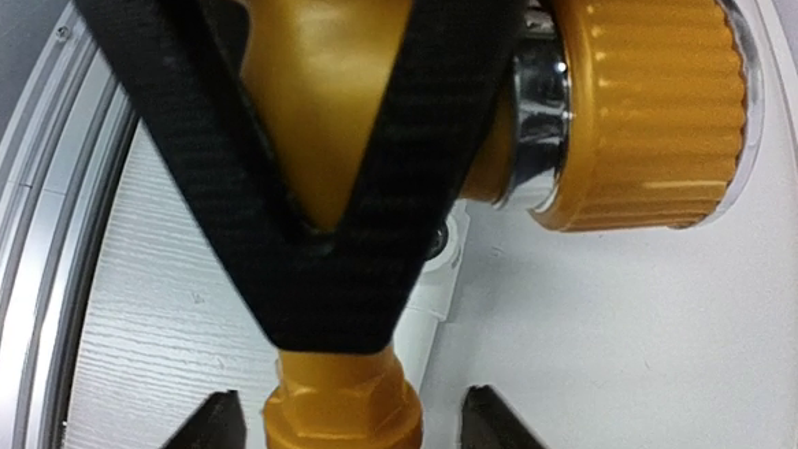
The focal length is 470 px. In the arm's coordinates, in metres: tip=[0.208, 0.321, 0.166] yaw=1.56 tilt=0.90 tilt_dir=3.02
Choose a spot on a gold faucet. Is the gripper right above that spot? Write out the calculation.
Gold faucet: at (642, 104)
Spot straight below the gripper: (360, 408)
Offset right in the picture ≈ 0.027 m
Offset up in the picture ≈ 0.037 m
Picture right, in the arm's axes = (cos(yaw), sin(yaw)) = (cos(1.56), sin(1.56)) = (0.011, 1.000)
Picture up, in the arm's axes = (-sin(yaw), cos(yaw)) = (-1.000, 0.011)
Move = offset right × picture right + offset up × picture up = 0.027 × (0.011, 1.000) + 0.037 × (-1.000, 0.011) = (-0.037, 0.027) m
Target = tip + move = (0.208, 0.321) + (-0.037, 0.027) = (0.171, 0.348) m
Distance to move = √((-0.037)² + 0.027²) = 0.046 m
Lined up (within 0.02 m)? 0.046 ≥ 0.02, so no
